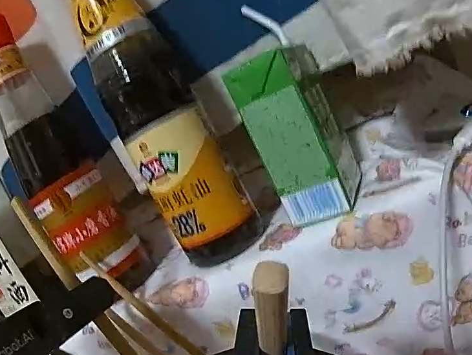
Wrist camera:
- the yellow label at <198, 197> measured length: 82 millimetres
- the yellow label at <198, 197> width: 52 millimetres
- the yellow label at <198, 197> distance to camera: 246 millimetres
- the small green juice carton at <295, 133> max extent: 108 millimetres
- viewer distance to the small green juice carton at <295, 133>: 227 millimetres
